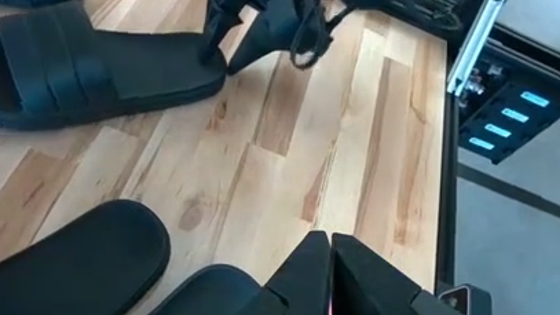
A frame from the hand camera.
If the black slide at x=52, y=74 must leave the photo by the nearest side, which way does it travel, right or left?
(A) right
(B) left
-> B
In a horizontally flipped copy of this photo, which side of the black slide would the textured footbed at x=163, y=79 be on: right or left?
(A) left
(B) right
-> A
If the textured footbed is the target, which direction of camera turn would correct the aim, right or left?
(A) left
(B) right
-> A
